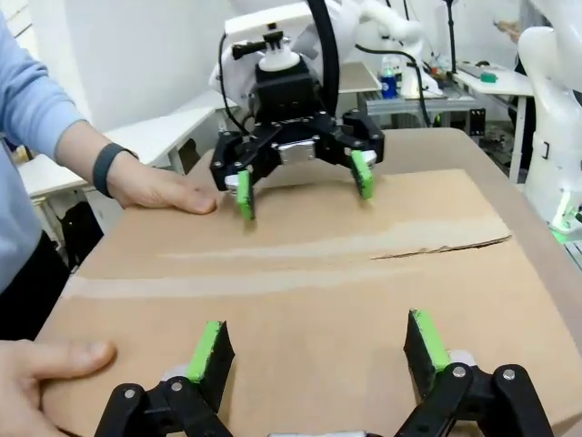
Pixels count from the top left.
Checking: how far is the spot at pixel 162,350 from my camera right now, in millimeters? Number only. 170
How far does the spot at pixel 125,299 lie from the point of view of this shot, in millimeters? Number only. 210
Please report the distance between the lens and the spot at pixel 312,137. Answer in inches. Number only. 11.4
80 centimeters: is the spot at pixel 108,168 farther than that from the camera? no
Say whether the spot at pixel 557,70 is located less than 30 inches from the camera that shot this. yes
